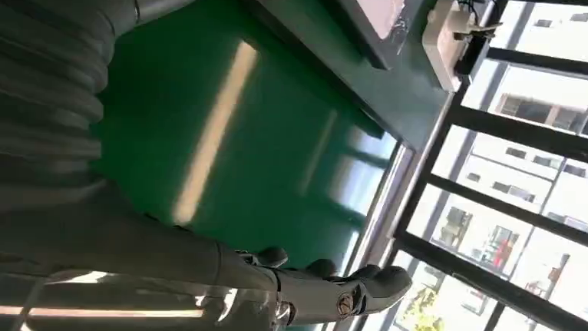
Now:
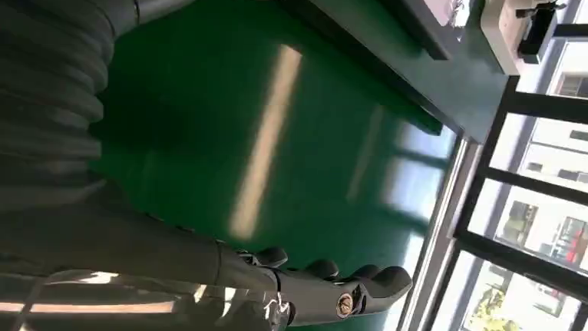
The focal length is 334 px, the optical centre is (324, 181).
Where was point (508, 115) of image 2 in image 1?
[452, 127]
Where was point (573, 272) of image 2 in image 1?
[496, 276]
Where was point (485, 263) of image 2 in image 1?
[421, 264]
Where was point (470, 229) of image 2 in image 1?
[409, 230]
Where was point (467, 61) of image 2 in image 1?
[409, 73]
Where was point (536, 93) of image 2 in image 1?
[479, 109]
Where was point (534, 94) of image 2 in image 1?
[477, 111]
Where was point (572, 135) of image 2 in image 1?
[507, 151]
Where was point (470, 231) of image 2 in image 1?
[409, 232]
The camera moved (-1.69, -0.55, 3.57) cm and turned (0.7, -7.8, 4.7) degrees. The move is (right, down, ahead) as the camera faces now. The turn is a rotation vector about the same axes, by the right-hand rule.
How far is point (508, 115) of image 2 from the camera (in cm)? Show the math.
In image 1: (452, 127)
Lens distortion: small
Corrected for the turn = (452, 127) rotated by (-0.7, 7.8, -4.7) degrees = (502, 115)
Shift in x = 502 - 508 = -6 px, too small to triangulate
Estimated depth ≈ 242.2 cm
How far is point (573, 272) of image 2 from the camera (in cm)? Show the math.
In image 1: (496, 276)
Lens distortion: small
Corrected for the turn = (496, 276) rotated by (-0.7, 7.8, -4.7) degrees = (567, 271)
Shift in x = 567 - 573 = -6 px, too small to triangulate
Estimated depth ≈ 214.4 cm
